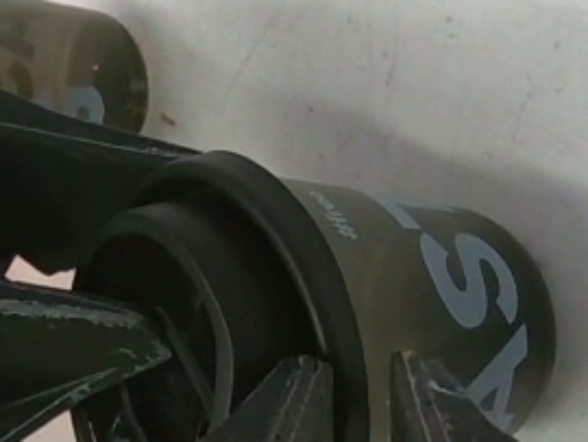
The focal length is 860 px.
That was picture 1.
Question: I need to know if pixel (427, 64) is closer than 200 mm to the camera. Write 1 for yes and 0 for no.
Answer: 0

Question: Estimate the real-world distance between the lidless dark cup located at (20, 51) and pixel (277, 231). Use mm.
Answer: ~200 mm

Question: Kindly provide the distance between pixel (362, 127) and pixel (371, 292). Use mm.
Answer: ~114 mm

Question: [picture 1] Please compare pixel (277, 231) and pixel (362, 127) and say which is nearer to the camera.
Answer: Pixel (277, 231)

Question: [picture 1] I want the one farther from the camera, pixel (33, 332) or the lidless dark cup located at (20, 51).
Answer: The lidless dark cup located at (20, 51)

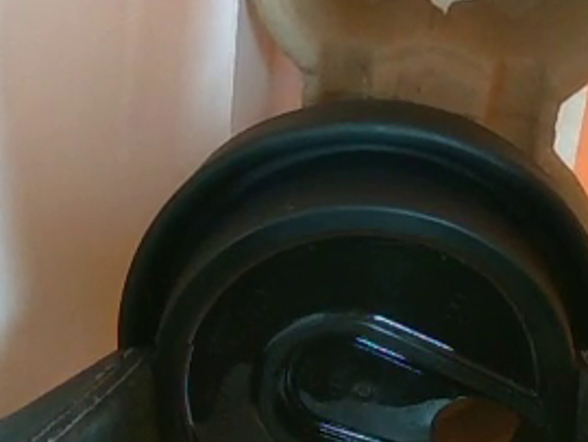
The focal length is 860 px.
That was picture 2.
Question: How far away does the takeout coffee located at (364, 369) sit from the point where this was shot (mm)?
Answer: ~139 mm

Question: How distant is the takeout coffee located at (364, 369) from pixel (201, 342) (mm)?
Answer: ~26 mm

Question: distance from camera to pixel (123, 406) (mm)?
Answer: ~127 mm

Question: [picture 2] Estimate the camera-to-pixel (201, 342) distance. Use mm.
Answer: ~137 mm

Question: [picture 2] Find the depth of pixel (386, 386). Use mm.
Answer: ~139 mm

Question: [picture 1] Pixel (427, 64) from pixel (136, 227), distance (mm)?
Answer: ~114 mm

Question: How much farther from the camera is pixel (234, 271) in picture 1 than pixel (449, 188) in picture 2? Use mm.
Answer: 20 mm

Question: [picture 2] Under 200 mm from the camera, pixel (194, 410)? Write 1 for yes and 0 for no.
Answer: 1

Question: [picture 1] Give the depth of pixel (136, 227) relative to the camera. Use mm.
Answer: ~165 mm

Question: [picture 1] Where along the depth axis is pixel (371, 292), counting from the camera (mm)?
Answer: ~162 mm

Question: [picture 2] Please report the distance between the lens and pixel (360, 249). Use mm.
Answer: ~131 mm

